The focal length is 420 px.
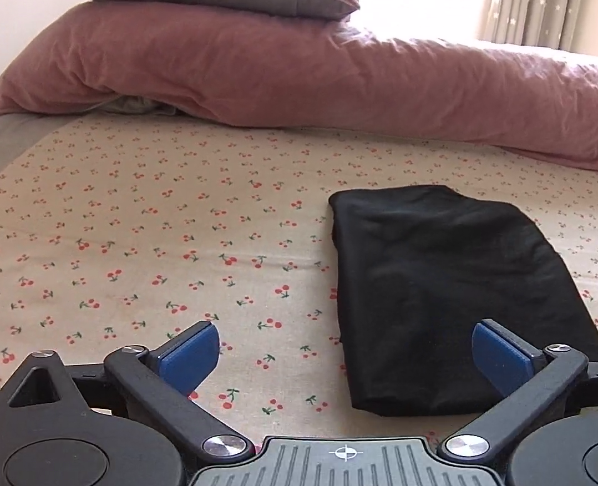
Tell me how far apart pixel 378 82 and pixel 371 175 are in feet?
0.57

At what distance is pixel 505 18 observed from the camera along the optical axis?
199.4 cm

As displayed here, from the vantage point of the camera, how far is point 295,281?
37.5 cm

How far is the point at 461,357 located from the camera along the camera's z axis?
26.9cm

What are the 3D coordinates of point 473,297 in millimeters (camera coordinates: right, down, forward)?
(144, 47, 322)

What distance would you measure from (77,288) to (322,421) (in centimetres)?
24.3

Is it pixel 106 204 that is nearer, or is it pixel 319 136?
pixel 106 204

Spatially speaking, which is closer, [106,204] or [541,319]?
[541,319]

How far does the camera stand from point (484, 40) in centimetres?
211.6

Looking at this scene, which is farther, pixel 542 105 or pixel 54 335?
pixel 542 105

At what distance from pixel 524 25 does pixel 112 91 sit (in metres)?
2.42

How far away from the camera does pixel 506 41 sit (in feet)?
6.82

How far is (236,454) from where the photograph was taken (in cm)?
6.5

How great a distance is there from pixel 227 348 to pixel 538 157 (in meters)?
0.70

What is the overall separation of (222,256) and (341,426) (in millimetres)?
207

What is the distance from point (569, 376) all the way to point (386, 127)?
25.23 inches

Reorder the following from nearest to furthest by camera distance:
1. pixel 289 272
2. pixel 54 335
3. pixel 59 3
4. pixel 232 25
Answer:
1. pixel 54 335
2. pixel 289 272
3. pixel 232 25
4. pixel 59 3

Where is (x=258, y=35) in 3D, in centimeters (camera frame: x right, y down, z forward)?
(-7.4, -33.9, 62.3)

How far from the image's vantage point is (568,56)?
2.461 feet

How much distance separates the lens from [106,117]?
2.268ft

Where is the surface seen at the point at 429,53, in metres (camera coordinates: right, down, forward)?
(0.215, -0.323, 0.629)

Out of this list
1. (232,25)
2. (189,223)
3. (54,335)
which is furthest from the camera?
(232,25)

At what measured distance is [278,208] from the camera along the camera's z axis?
0.48 m
